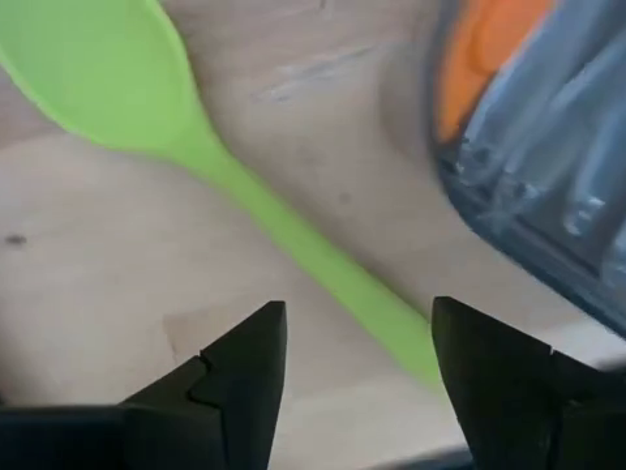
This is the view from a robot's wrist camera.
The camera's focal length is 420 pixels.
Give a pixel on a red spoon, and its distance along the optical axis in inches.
not visible
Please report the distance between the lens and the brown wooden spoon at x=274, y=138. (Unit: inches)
not in this picture
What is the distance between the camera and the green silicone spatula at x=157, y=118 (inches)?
5.3 inches
